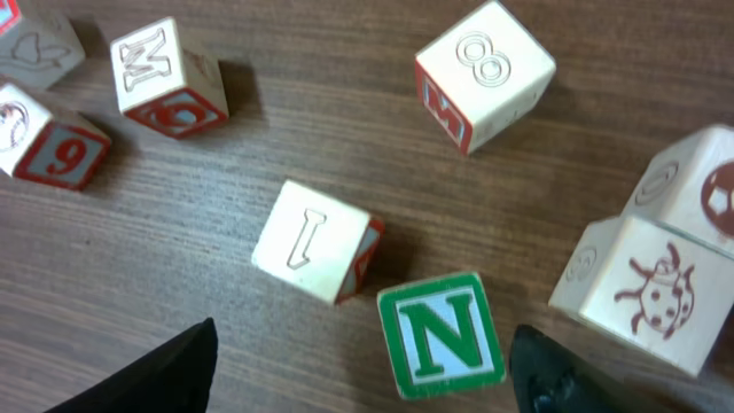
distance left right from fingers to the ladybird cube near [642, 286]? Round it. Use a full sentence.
For the fingers to line up with the ladybird cube near [642, 286], the hand should shift 8 centimeters to the right.
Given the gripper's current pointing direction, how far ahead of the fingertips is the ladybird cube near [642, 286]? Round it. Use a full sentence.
In the pointing direction, the distance still to close between the jaws and the ladybird cube near [642, 286] is 1 centimeter.
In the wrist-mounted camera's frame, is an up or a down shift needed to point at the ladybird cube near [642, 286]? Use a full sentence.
For the fingers to point right at the ladybird cube near [642, 286], the wrist-cam view says move up.
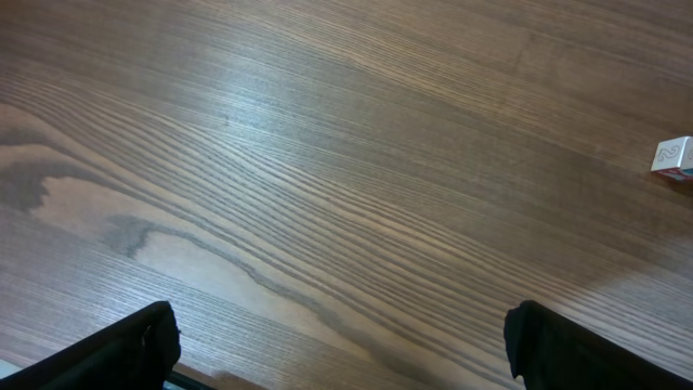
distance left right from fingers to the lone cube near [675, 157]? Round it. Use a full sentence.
For the fingers to line up with the lone cube near [675, 157], the hand should shift 30 centimeters to the right.
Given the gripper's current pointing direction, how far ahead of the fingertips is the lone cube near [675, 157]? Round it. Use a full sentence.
In the pointing direction, the distance still to close between the jaws and the lone cube near [675, 157] is 23 centimeters.
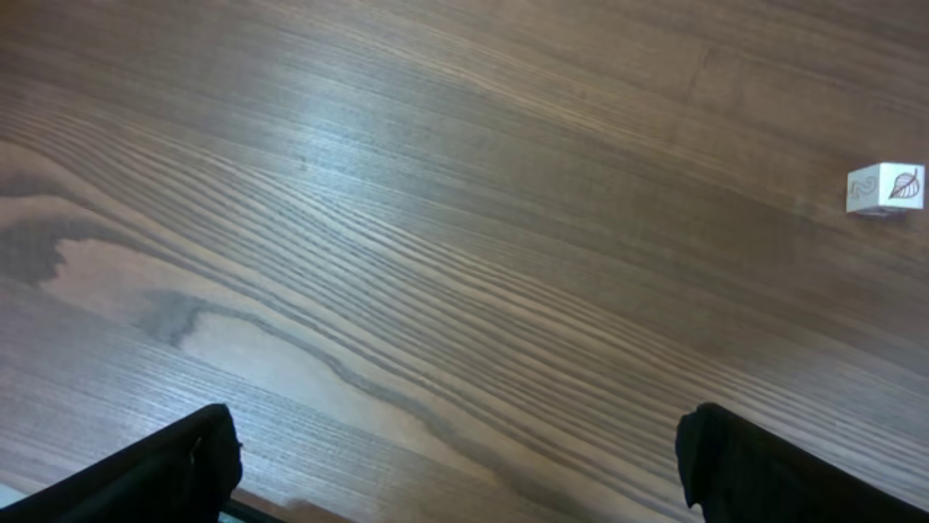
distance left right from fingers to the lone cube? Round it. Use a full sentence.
For the fingers to line up with the lone cube, the hand should shift 29 centimeters to the right.
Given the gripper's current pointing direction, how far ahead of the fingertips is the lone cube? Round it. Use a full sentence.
In the pointing direction, the distance still to close between the jaws and the lone cube is 24 centimeters.
